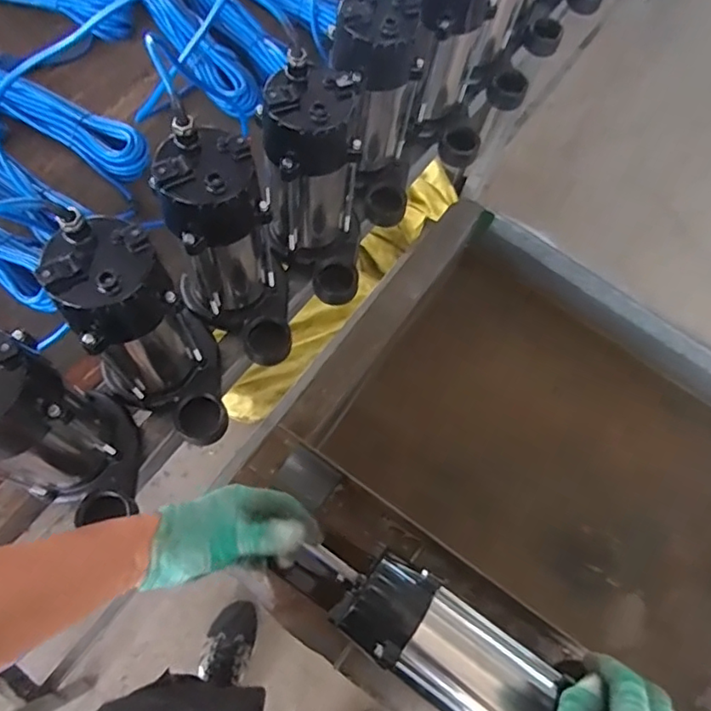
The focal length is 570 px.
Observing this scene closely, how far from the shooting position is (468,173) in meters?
1.418

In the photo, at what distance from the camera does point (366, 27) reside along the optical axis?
0.586 metres

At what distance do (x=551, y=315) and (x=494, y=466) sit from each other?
24.9 centimetres

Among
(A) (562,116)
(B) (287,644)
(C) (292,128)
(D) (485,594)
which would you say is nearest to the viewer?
(C) (292,128)

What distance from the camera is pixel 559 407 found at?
85.3 centimetres

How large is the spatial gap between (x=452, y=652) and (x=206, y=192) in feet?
1.512

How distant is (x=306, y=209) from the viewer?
651 millimetres

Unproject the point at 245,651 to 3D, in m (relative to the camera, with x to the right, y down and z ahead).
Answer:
(-0.231, 0.622, 1.190)

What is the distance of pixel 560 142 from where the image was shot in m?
1.889

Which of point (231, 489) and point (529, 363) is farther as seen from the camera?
point (529, 363)

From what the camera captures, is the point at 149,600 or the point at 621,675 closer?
the point at 621,675

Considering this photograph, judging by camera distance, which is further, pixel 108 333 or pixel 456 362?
pixel 456 362

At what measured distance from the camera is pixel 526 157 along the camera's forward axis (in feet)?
6.122

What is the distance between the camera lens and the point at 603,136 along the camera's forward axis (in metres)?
1.897

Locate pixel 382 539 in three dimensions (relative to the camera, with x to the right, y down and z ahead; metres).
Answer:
(0.029, 0.201, 0.618)

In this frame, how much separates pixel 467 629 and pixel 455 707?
6.3 centimetres

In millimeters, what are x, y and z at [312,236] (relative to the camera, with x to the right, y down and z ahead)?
(-52, -144, 688)

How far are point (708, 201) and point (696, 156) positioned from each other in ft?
0.602

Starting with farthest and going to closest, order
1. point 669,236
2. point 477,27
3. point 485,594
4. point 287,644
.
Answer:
point 669,236
point 287,644
point 477,27
point 485,594

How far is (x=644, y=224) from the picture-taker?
5.699 ft

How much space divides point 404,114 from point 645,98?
65.89 inches

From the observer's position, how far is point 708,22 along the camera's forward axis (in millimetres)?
2072

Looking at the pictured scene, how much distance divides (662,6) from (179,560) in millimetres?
2569
